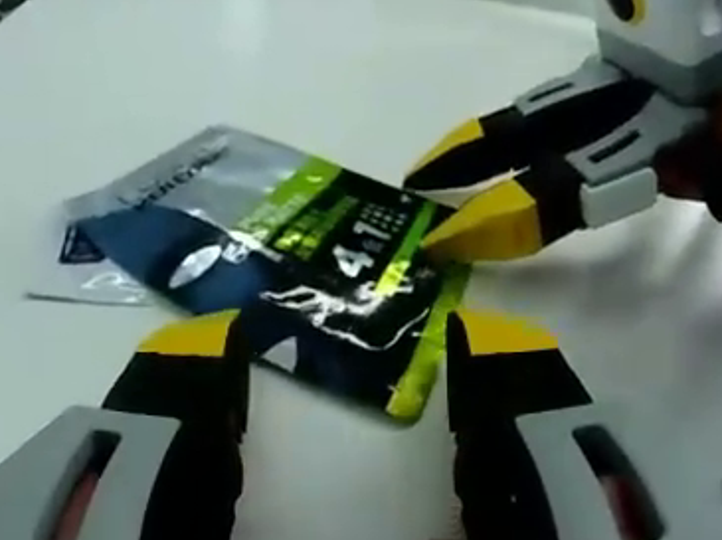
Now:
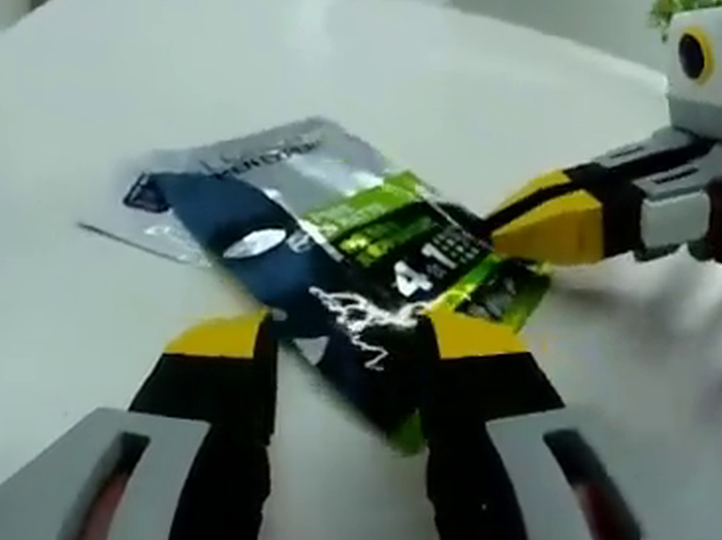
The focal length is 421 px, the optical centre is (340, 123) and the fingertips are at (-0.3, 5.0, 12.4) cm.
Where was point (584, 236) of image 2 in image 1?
[521, 231]
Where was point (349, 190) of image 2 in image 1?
[267, 188]
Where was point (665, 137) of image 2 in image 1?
[595, 71]
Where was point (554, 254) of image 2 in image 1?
[493, 253]
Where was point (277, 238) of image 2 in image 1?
[214, 254]
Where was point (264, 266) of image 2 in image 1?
[208, 285]
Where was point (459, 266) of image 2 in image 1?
[393, 235]
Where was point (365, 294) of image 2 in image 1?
[315, 286]
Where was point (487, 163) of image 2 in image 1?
[410, 129]
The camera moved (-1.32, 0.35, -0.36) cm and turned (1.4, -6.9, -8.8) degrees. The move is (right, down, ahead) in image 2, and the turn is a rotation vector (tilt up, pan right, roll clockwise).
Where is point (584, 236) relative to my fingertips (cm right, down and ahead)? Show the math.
In image 1: (521, 231)
Lens distortion: too large to triangulate
Depth: about 14.0 cm
Right of the camera: about 9.5 cm
Down from the camera: about 4.4 cm
From the fingertips = (right, down, depth) - fingertips = (9.5, 4.4, 14.0) - (-0.3, 5.0, 12.4) = (9.8, -0.6, 1.6) cm
If I closed now, would that point be between the fingertips? no
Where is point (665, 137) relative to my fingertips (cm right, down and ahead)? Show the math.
In image 1: (595, 71)
Lens distortion: too large to triangulate
Depth: about 17.9 cm
Right of the camera: about 17.8 cm
Down from the camera: about 0.8 cm
From the fingertips = (right, down, depth) - fingertips = (17.8, 0.8, 17.9) - (-0.3, 5.0, 12.4) = (18.1, -4.2, 5.5) cm
If I closed now, would that point be between the fingertips? no
